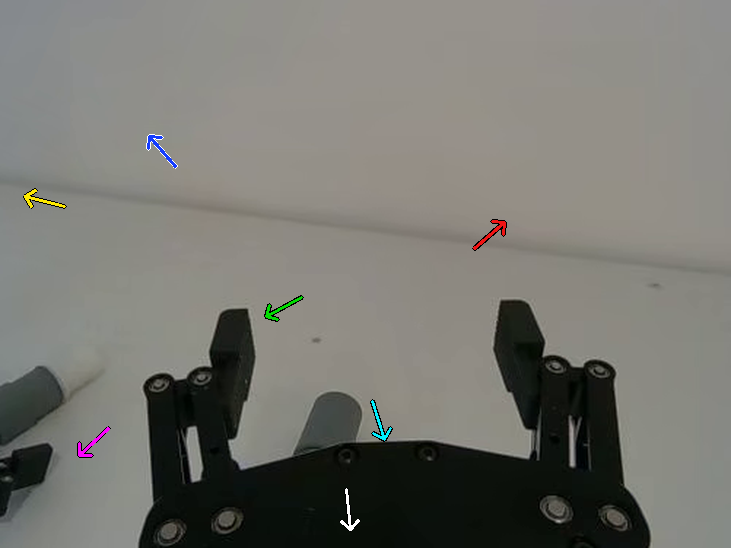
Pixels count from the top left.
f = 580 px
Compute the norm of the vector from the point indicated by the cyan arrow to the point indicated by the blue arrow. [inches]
Roughly 13.4 inches
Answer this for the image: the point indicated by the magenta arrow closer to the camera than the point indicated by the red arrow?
Yes
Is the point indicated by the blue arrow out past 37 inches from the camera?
No
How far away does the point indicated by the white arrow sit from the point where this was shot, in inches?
Roughly 4.3 inches
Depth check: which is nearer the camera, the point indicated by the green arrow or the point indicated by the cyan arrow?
The point indicated by the cyan arrow
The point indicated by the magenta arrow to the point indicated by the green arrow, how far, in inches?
Roughly 5.8 inches
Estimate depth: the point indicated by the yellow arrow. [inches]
Roughly 20.5 inches
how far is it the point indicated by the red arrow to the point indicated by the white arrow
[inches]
Roughly 15.6 inches
